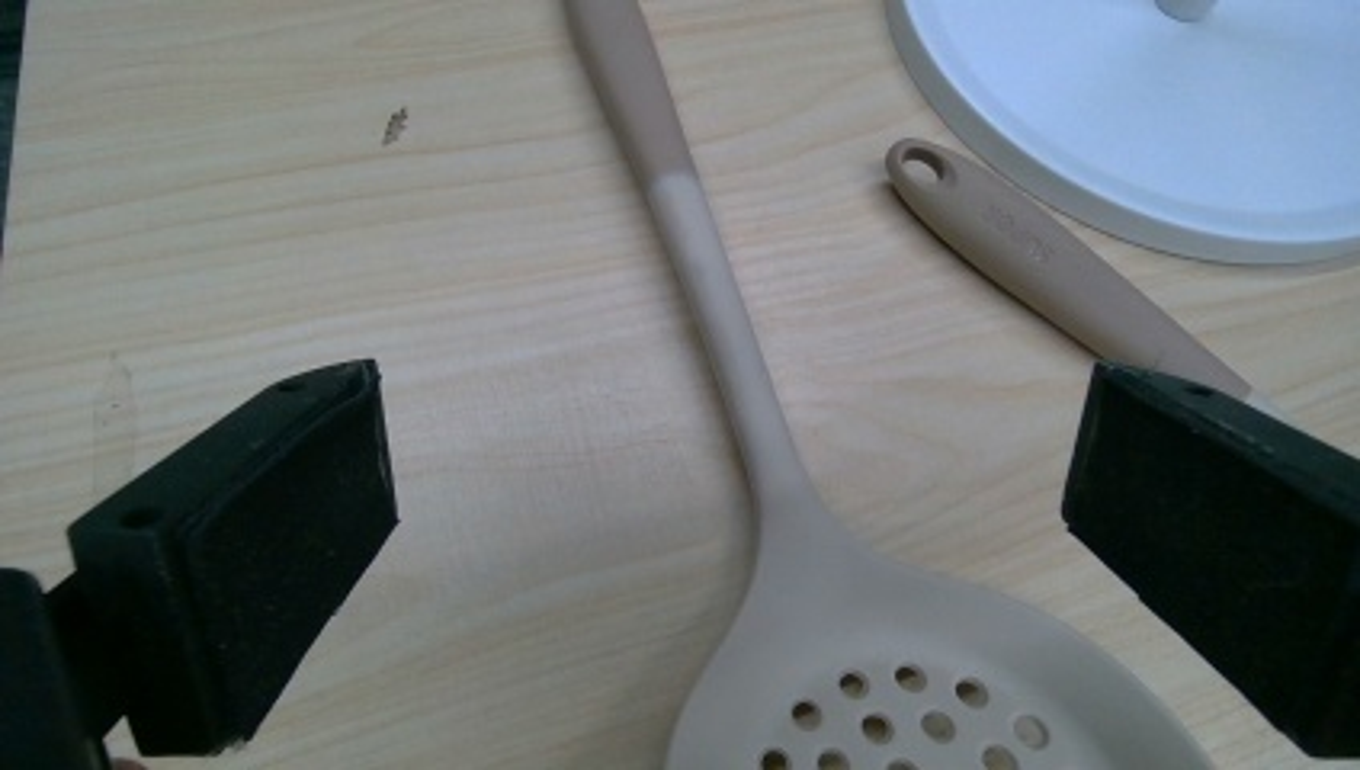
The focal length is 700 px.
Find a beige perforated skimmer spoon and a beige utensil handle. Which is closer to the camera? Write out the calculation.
Beige perforated skimmer spoon: pixel (886, 668), depth ≈ 15.9 cm
Beige utensil handle: pixel (992, 226), depth ≈ 20.2 cm
Depths: 15.9 < 20.2
Closer: beige perforated skimmer spoon
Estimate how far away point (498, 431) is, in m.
0.18
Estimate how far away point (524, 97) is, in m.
0.23
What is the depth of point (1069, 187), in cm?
21.9
